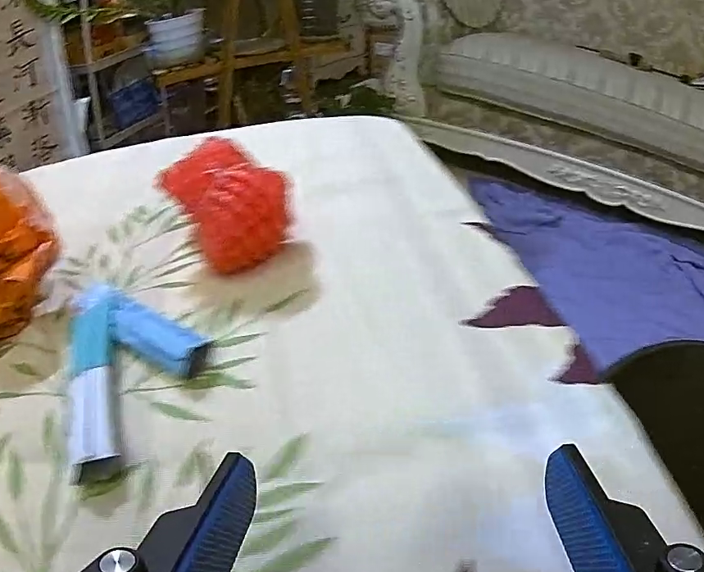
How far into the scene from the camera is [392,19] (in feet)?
4.96

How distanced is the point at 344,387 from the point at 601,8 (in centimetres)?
207.7

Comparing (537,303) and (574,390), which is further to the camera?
(537,303)

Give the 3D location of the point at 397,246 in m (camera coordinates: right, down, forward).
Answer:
(0.023, -0.020, 0.249)

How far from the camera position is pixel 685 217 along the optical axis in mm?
1310

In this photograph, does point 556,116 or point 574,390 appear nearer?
point 574,390

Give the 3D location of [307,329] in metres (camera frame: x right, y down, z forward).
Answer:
(-0.018, 0.018, 0.204)

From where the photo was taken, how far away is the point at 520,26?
70.82 inches

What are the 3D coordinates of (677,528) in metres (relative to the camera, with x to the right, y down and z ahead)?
(0.106, 0.079, 0.126)

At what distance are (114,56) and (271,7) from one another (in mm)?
467

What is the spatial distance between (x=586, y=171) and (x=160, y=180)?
4.898ft

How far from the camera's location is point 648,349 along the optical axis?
0.931 feet

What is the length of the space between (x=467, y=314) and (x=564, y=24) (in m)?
2.00

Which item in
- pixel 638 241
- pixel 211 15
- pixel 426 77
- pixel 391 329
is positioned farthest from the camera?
pixel 426 77

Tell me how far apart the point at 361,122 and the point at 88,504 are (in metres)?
0.34

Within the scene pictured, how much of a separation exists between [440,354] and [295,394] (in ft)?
0.19

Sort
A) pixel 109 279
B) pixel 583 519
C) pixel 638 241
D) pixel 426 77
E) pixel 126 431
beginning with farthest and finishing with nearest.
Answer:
pixel 426 77 → pixel 638 241 → pixel 109 279 → pixel 126 431 → pixel 583 519

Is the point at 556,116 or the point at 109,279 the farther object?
the point at 556,116

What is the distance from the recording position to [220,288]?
0.23 metres

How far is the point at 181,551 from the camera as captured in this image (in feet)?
0.25

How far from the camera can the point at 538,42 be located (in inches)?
58.63

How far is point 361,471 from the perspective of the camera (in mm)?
152

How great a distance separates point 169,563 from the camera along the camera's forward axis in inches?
2.85
